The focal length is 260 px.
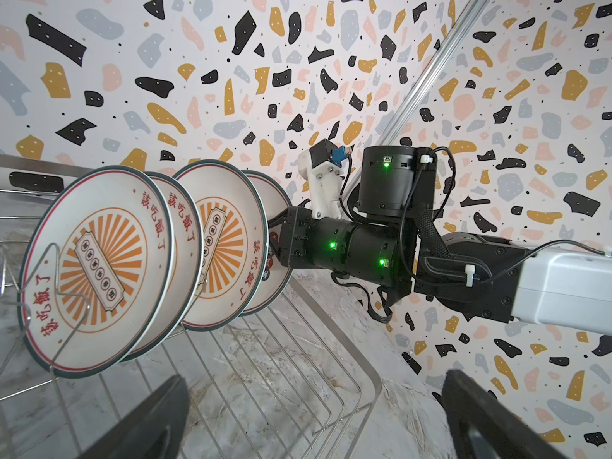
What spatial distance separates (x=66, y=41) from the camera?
34.9 cm

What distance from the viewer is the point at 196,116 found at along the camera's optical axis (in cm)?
48.2

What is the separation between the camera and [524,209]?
58.7 cm

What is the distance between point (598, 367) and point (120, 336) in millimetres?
784

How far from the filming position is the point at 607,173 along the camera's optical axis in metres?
0.513

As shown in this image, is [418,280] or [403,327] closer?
[418,280]

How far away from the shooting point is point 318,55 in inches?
21.25

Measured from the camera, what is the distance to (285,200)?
379mm

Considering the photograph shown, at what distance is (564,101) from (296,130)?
59.7 centimetres

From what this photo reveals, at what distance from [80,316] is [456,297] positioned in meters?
0.338

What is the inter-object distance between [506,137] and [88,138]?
848 mm

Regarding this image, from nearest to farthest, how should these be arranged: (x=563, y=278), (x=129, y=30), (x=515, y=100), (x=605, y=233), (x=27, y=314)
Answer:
(x=563, y=278)
(x=27, y=314)
(x=129, y=30)
(x=605, y=233)
(x=515, y=100)

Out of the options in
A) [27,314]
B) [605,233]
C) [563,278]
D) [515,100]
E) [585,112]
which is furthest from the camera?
[515,100]

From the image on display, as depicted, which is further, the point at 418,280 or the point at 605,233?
the point at 605,233

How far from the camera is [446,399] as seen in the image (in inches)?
3.45

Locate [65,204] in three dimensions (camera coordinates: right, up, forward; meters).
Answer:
(-0.246, 0.023, 0.278)

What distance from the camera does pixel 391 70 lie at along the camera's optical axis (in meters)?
0.665

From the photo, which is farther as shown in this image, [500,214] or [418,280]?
[500,214]

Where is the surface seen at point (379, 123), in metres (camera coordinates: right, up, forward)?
(0.215, 0.282, 0.753)

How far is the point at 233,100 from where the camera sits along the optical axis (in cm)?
50.2

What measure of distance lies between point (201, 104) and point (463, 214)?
2.117 feet

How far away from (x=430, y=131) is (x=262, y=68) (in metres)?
0.491

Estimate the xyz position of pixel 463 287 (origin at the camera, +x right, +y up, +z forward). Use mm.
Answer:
(126, -44, 201)
